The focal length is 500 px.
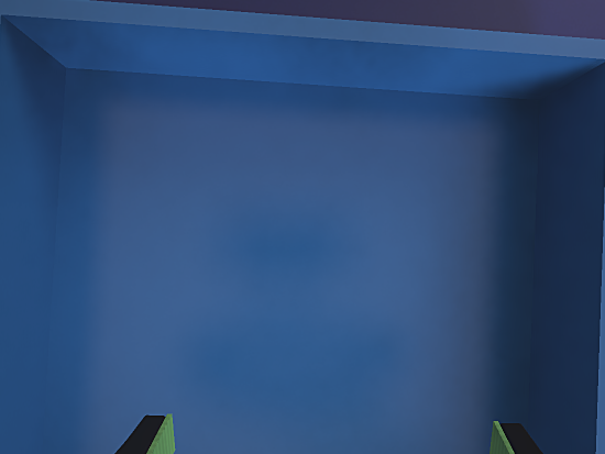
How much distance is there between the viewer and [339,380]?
0.410 ft

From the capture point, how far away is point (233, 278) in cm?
12.5

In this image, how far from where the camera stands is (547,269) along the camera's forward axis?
0.121 m

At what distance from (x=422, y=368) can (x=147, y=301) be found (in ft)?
0.234

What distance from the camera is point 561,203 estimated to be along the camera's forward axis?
11.6cm

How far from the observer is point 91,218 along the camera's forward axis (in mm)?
125

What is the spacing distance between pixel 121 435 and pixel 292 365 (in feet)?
0.148

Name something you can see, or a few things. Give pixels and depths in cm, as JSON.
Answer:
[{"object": "tray", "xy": [288, 251], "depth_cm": 12.6}]

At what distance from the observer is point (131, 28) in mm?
101

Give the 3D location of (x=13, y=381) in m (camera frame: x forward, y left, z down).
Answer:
(0.108, 0.062, 0.033)

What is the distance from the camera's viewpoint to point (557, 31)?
0.134m

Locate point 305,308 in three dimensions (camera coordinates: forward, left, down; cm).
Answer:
(12.5, -0.1, 2.1)

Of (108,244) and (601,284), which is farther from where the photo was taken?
(108,244)

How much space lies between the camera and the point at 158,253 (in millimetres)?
125

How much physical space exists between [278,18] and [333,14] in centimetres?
3.8

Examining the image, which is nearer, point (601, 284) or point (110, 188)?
point (601, 284)
